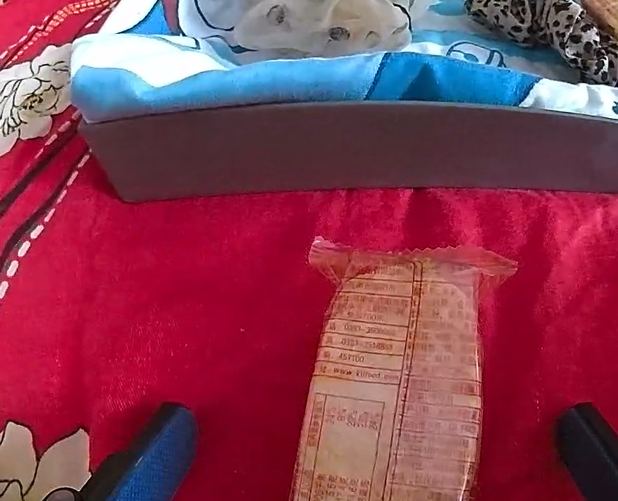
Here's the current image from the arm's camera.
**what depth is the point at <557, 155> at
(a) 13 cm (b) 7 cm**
(a) 13 cm

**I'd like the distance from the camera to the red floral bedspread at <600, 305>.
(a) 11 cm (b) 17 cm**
(a) 11 cm

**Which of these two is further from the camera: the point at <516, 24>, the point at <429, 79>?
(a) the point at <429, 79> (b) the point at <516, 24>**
(b) the point at <516, 24>

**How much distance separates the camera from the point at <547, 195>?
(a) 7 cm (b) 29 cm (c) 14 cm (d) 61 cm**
(c) 14 cm

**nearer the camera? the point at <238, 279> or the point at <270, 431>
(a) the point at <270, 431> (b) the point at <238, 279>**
(a) the point at <270, 431>

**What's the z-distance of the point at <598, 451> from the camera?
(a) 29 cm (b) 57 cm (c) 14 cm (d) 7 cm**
(d) 7 cm

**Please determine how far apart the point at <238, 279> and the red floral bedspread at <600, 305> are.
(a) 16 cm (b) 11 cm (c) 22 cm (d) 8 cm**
(b) 11 cm

